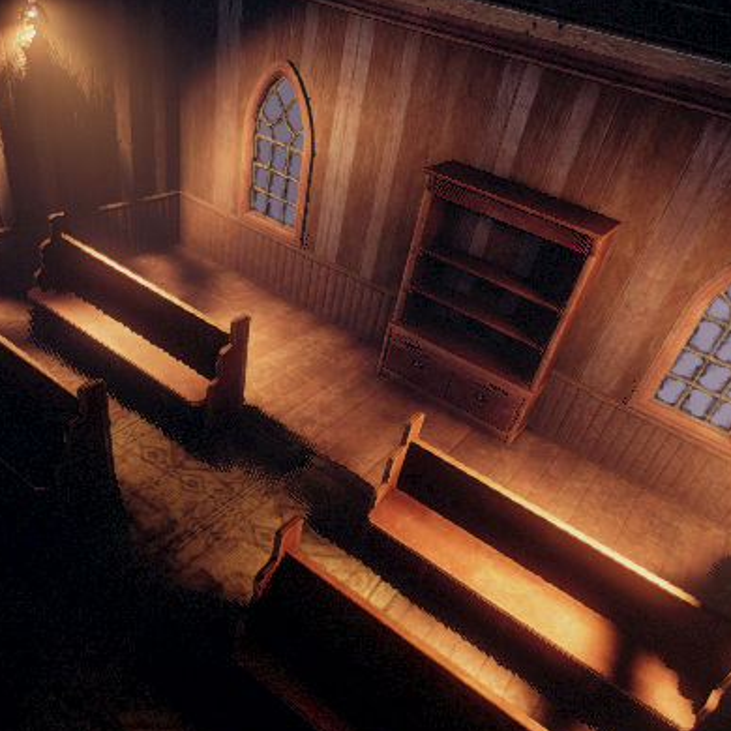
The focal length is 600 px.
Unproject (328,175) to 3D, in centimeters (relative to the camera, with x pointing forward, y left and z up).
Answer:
(811, 49, 243)

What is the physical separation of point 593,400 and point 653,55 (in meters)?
3.43

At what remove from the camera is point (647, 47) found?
5655mm

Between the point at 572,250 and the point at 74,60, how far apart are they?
20.6 ft

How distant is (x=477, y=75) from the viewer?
6.64 metres

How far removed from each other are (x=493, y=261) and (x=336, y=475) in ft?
10.3

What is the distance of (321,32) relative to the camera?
746cm

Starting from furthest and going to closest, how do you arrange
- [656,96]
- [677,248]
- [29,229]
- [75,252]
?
[29,229], [75,252], [677,248], [656,96]

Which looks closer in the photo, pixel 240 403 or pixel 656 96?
pixel 656 96

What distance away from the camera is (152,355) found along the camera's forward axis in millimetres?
6573

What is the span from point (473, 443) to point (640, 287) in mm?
2451

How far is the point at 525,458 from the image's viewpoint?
23.5 ft

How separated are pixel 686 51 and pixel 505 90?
166cm

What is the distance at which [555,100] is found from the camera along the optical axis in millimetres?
6295

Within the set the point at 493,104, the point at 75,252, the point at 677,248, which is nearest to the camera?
the point at 677,248

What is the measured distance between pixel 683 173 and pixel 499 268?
78.3 inches

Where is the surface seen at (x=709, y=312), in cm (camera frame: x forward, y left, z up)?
(1392, -771, 113)

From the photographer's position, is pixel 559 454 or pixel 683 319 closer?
pixel 683 319

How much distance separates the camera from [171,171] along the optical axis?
9.48 m

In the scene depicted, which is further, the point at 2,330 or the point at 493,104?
the point at 2,330

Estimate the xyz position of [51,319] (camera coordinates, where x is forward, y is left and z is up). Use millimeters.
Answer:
(7607, 3999, 558)

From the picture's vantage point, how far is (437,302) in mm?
7301

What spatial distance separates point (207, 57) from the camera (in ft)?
28.0
